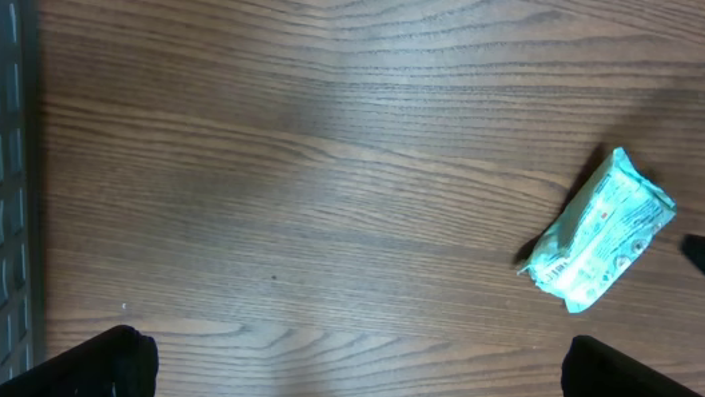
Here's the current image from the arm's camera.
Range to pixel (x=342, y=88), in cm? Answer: Roughly 31.2 cm
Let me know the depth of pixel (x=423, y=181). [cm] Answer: Roughly 33.9 cm
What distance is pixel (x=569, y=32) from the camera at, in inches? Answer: Roughly 12.5 in
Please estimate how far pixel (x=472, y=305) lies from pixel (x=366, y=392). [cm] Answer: Roughly 12.4 cm
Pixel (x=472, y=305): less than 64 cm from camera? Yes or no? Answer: Yes
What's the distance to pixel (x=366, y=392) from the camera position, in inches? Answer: Roughly 15.4 in
